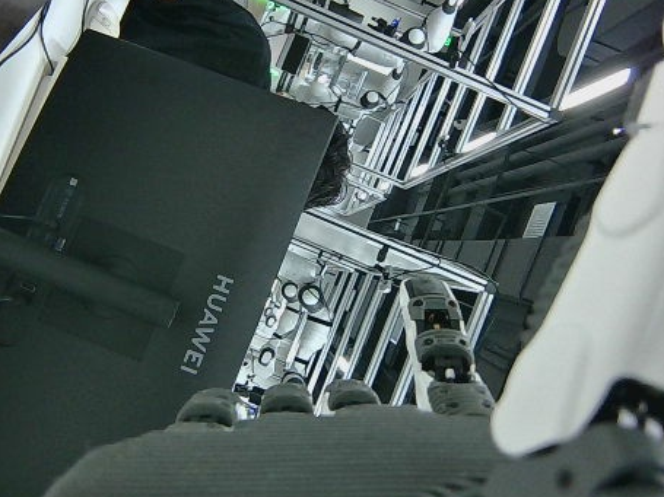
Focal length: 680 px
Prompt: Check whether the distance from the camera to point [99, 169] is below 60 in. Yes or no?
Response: Yes

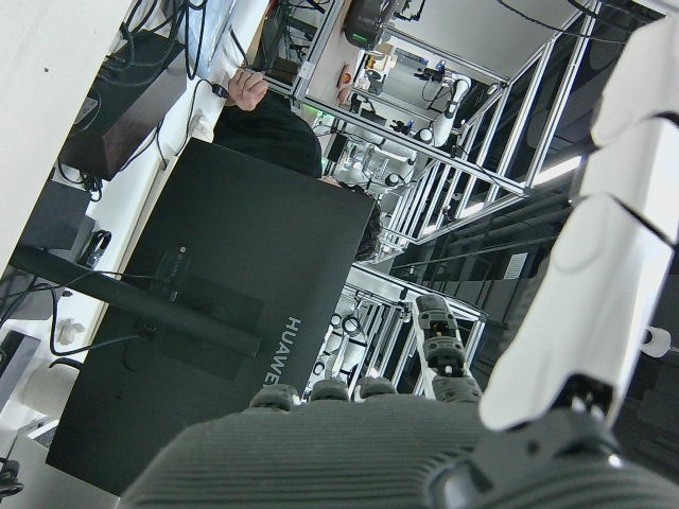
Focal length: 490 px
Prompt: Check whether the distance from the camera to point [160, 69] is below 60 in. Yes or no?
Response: Yes

